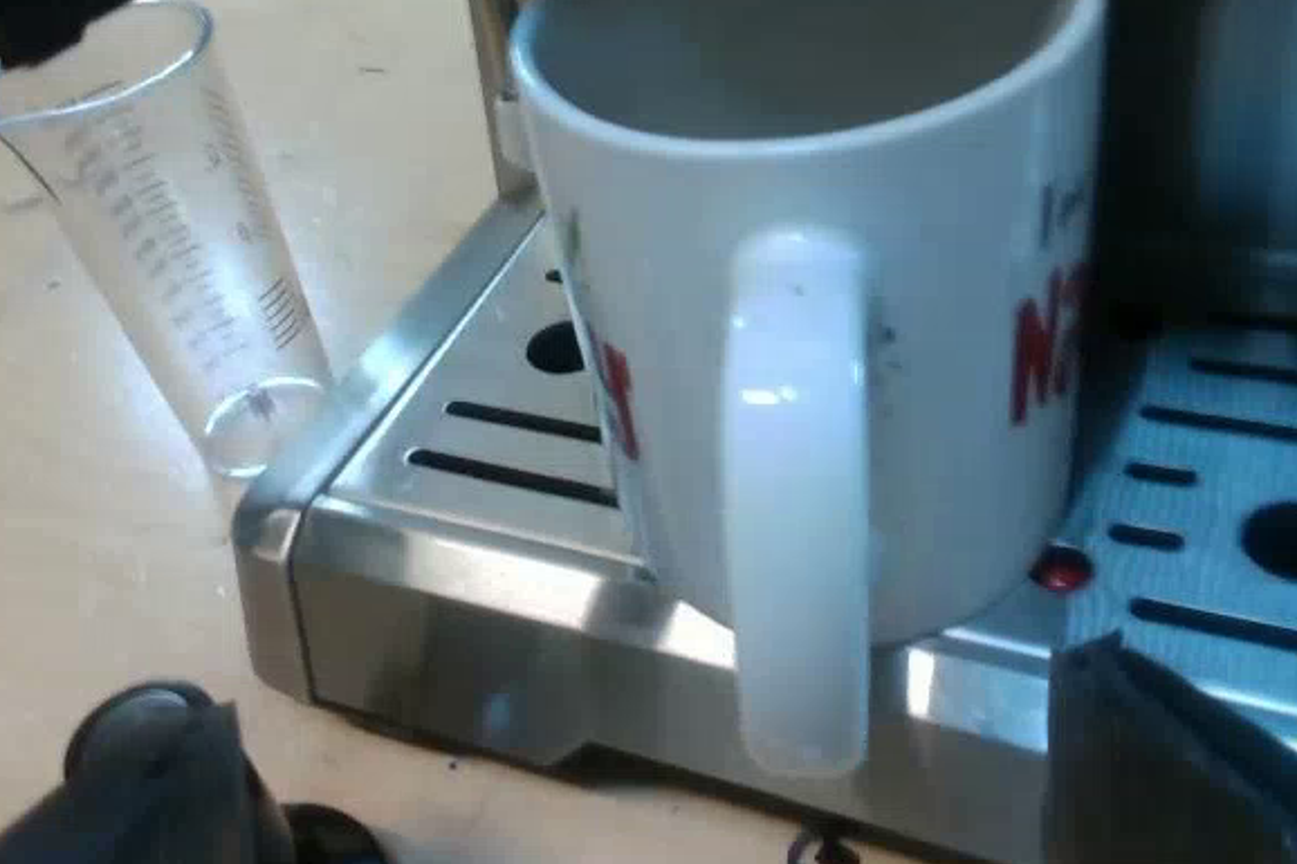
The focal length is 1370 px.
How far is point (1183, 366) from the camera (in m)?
0.27
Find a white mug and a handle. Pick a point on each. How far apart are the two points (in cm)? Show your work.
White mug: pixel (808, 113), depth ~ 23.1 cm
Handle: pixel (793, 375), depth ~ 15.4 cm
Gap in the image plane ~ 5.0 cm
Depth gap = 23.1 - 15.4 = 7.7 cm
Straight-line distance = sqrt(gap in the image plane**2 + depth gap**2) = sqrt(5.0**2 + 7.7**2) = 9.2 cm
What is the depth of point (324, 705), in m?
0.30
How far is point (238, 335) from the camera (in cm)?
34.1
